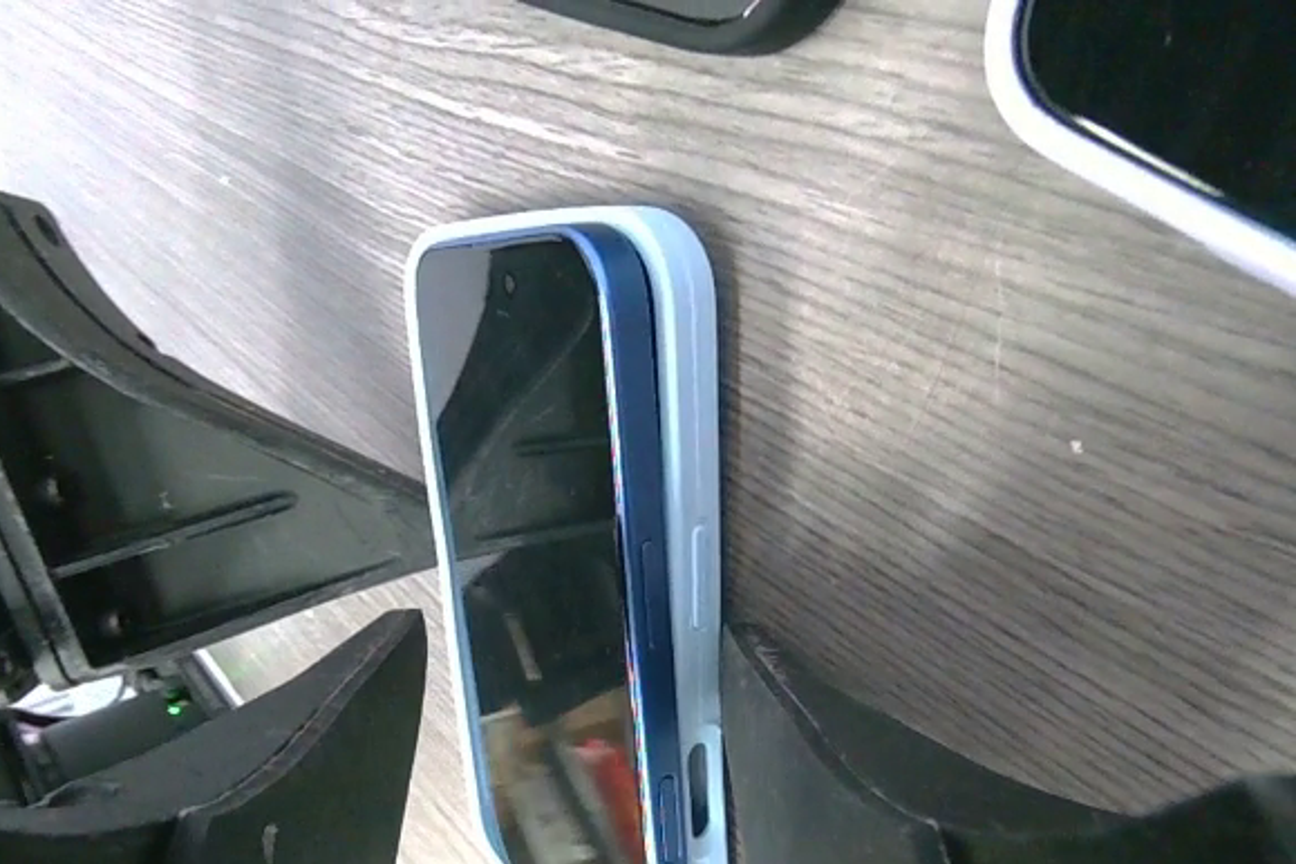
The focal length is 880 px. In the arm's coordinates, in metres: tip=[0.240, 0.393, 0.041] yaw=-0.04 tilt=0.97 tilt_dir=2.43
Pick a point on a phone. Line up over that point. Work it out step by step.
Phone: at (562, 325)
Going straight down, the gripper lands at: (587, 634)
Offset right in the picture ≈ -0.002 m
Offset up in the picture ≈ 0.053 m
Picture right, in the arm's axes = (cos(yaw), sin(yaw)) = (cos(-0.04), sin(-0.04)) = (0.999, -0.040)
Picture up, in the arm's axes = (-sin(yaw), cos(yaw)) = (0.040, 0.999)
Move = offset right × picture right + offset up × picture up = -0.002 × (0.999, -0.040) + 0.053 × (0.040, 0.999) = (0.000, 0.053) m
Target = tip + move = (0.240, 0.393) + (0.000, 0.053) = (0.240, 0.446) m
Distance to move = √(0.000² + 0.053²) = 0.053 m
Already lined up (within 0.02 m)? 0.053 ≥ 0.02, so no
